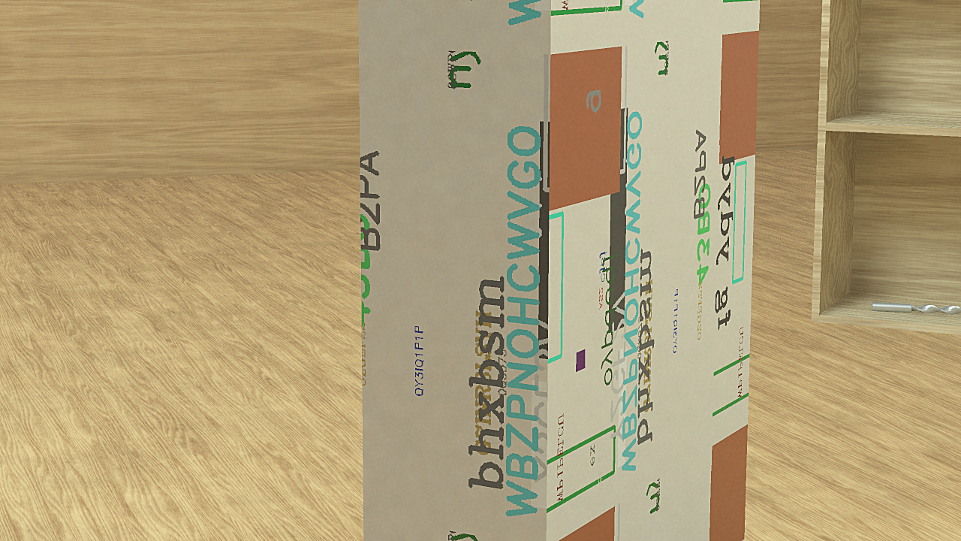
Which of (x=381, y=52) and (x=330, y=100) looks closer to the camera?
(x=381, y=52)

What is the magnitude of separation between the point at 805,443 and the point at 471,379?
1450 mm

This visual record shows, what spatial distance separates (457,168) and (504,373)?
0.037 m

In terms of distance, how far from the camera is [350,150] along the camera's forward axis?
3801mm

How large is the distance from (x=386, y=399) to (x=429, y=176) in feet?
0.142

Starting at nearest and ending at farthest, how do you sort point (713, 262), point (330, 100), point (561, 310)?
point (561, 310) < point (713, 262) < point (330, 100)

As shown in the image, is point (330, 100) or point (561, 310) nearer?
point (561, 310)

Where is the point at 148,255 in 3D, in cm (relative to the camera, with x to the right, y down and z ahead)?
(-50.1, -2.2, 276.4)

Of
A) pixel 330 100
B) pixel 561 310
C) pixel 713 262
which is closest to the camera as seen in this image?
pixel 561 310

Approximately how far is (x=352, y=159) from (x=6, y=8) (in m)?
0.757

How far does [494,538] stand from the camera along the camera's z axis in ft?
1.093

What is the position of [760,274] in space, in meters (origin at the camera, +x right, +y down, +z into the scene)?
(0.399, 0.006, 2.619)

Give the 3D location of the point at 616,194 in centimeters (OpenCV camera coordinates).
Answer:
(2.5, -1.4, 34.1)

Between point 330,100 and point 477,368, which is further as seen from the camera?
point 330,100

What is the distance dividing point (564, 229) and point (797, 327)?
1973 millimetres

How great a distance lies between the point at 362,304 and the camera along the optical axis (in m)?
0.340

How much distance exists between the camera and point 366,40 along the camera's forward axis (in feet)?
1.084

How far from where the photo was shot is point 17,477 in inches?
63.98

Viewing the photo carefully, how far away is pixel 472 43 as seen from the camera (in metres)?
0.320

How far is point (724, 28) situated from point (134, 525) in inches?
46.83

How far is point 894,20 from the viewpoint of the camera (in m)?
2.359

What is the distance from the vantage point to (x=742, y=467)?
16.22 inches

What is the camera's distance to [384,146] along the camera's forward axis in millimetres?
332
